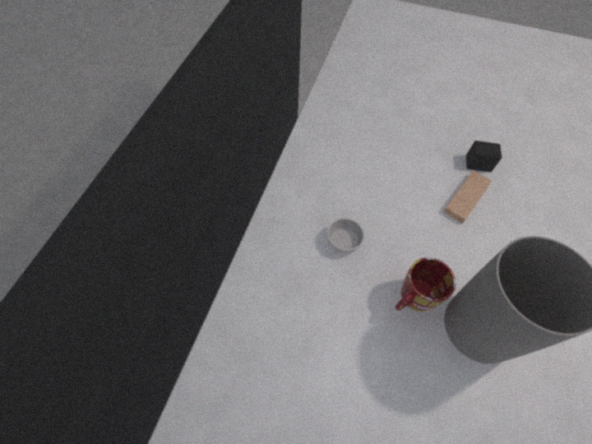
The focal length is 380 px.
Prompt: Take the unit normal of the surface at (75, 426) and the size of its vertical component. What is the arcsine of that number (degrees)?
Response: 0

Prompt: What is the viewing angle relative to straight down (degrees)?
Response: 31

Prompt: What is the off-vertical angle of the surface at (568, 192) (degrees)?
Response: 90

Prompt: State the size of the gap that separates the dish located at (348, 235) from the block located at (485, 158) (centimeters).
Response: 29.9

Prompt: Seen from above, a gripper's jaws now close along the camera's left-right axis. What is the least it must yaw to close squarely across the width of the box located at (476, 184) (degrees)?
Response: 37

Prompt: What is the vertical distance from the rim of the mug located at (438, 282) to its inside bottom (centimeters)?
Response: 7.3

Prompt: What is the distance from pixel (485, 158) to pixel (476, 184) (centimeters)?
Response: 6.0

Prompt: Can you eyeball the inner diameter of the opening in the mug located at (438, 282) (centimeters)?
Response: 6.9

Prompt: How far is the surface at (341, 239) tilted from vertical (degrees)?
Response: 90

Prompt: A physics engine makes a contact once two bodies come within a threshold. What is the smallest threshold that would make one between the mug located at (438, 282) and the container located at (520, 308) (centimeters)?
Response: 1.0

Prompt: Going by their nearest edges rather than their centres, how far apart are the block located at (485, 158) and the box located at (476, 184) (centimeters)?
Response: 1.6

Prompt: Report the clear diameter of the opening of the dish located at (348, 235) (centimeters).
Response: 6.4

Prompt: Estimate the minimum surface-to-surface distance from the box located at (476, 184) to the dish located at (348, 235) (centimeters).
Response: 18.2

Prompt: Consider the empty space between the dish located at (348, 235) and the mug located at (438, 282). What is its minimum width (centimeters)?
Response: 9.5

